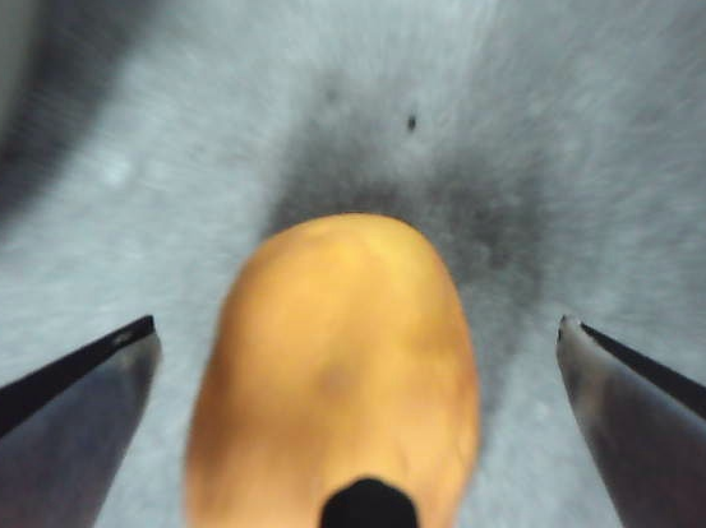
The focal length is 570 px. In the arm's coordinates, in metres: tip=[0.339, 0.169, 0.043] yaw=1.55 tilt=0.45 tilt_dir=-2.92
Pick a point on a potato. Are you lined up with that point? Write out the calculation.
Potato: pixel (338, 362)
Going straight down, the gripper lands at: (359, 331)
Error right in the picture ≈ 0.000 m
Error up in the picture ≈ -0.001 m
Picture right, in the arm's axes = (cos(yaw), sin(yaw)) = (cos(1.55), sin(1.55)) = (0.021, 1.000)
Picture up, in the arm's axes = (-sin(yaw), cos(yaw)) = (-1.000, 0.021)
Move = error right × picture right + error up × picture up = 0.000 × (0.021, 1.000) + (-0.001) × (-1.000, 0.021) = (0.001, 0.000) m
New position = tip + move = (0.339, 0.169) + (0.001, 0.000) = (0.340, 0.169) m
Distance to move = √(0.001² + 0.000²) = 0.001 m
Lined up (within 0.02 m)? 0.001 < 0.02, so yes
